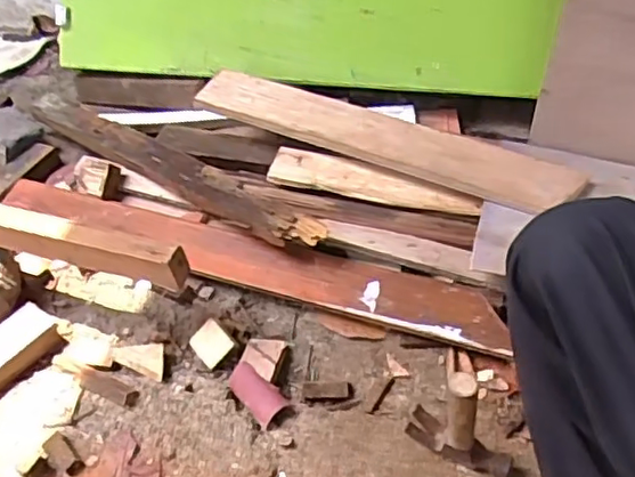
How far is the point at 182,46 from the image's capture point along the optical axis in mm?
1248

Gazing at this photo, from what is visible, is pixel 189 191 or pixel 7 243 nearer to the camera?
pixel 7 243

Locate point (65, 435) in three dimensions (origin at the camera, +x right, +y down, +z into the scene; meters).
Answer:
(-0.327, 0.255, 0.882)

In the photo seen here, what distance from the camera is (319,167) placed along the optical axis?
1.08m

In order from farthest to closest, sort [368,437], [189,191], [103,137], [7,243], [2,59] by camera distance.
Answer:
1. [2,59]
2. [103,137]
3. [189,191]
4. [7,243]
5. [368,437]

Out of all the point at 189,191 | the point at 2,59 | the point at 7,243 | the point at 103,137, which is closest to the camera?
the point at 7,243

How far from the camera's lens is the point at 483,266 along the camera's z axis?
921 mm

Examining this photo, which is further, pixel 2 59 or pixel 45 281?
pixel 2 59

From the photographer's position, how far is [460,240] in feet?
3.23

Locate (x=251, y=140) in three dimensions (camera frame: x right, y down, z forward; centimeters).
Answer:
(-11.3, -16.7, 116.3)

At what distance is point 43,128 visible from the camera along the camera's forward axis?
4.143ft

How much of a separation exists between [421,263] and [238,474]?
38.5cm

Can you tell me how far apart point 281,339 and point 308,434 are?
15.4 cm

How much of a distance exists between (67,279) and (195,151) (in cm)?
29.1

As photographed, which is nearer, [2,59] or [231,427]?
[231,427]

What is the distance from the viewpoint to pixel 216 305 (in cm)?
102.1

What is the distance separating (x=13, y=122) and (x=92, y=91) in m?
0.18

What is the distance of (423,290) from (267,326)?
233 mm

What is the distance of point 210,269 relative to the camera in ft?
3.31

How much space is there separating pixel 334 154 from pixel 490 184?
245mm

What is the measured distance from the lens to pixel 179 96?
128.9 cm

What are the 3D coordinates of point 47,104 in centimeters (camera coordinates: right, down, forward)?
(-50.1, -24.8, 126.0)

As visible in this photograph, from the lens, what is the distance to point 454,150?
103.8cm
